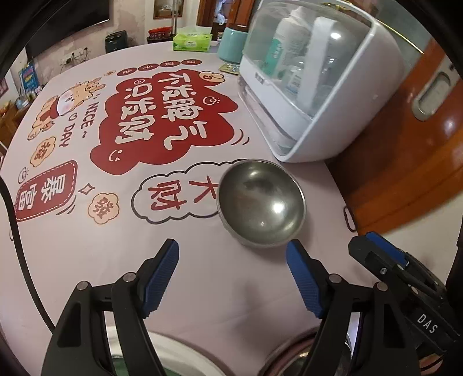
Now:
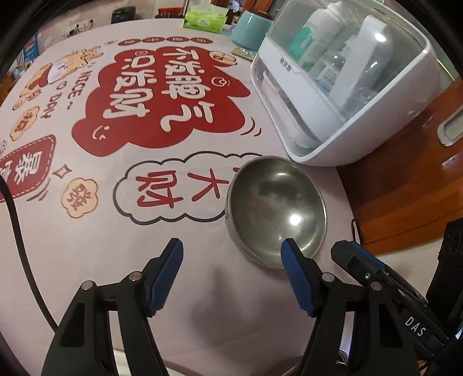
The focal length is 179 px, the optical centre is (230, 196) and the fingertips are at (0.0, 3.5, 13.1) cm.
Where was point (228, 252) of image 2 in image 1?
[225, 240]
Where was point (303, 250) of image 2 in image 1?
[286, 232]
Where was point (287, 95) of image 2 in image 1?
[264, 105]
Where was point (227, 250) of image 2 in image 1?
[223, 239]
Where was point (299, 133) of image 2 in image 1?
[280, 137]
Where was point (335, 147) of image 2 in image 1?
[309, 144]
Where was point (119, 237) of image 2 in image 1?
[139, 235]
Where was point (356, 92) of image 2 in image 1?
[319, 91]
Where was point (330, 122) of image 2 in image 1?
[300, 123]
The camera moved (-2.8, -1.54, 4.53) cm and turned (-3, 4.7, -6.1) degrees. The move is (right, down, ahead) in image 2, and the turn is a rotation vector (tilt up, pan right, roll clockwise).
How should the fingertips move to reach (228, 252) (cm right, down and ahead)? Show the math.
Match in image 1: (225, 240)
Lens distortion: small
With the camera's turn undone = (225, 240) rotated by (3, -4.7, 6.1) degrees = (206, 229)
Shift in y = 229 - 252 = -23 px
Pixels from centre = 229 - 196 = 33 px
Depth = (focal length * move down - pixels from centre * move ahead) / shift = (179 * (-1.54) - 33 * 4.53) / (-23) = (-275.66 - 149.49) / (-23) = -425.15 / (-23) = 18.5 cm
Right of the camera ~ -0.2 cm
Down from the camera ~ 6.0 cm
Offset = (right, down, depth) - fingertips = (-0.2, 6.0, 18.5) - (0.0, 3.5, 13.1) = (-0.2, 2.5, 5.4) cm
Would the fingertips close on that exact spot? no
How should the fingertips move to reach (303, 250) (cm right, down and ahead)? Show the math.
Match in image 1: (286, 232)
Lens distortion: too large to triangulate
Depth ~ 15.9 cm
Right of the camera ~ 7.1 cm
Down from the camera ~ 5.3 cm
Offset = (right, down, depth) - fingertips = (7.1, 5.3, 15.9) - (0.0, 3.5, 13.1) = (7.1, 1.8, 2.8) cm
Would the fingertips close on that exact spot? no
